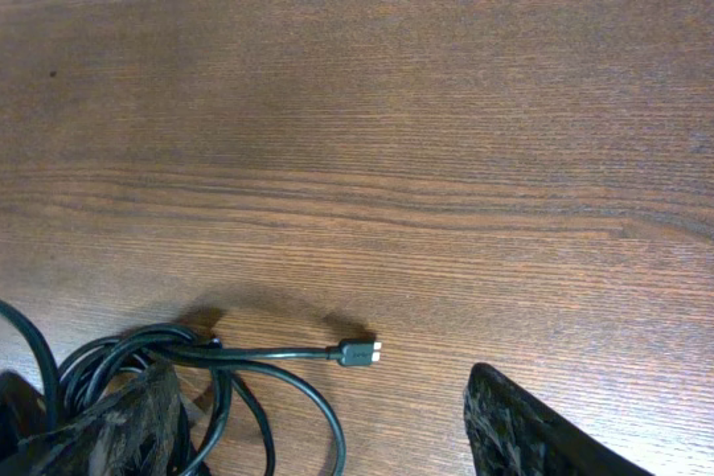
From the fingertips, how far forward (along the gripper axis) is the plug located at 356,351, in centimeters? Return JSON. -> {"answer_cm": 12.3}
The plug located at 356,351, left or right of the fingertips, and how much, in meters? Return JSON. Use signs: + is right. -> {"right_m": 0.019}
